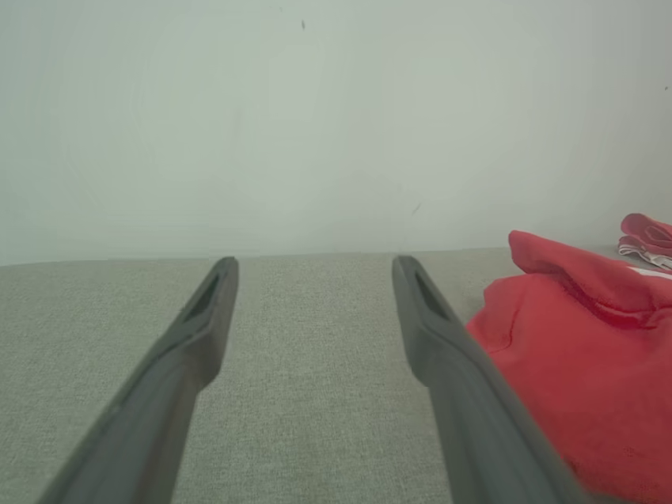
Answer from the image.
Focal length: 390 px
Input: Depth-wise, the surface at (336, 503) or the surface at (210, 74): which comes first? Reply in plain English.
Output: Out of the surface at (336, 503) and the surface at (210, 74), closest to the camera is the surface at (336, 503).
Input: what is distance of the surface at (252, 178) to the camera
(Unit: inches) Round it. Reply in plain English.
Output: The surface at (252, 178) lies at roughly 21 inches from the camera.
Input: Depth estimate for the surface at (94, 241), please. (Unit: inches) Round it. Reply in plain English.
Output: From the lens, the surface at (94, 241) is about 21 inches away.
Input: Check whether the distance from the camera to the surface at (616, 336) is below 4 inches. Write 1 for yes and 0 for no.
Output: 0
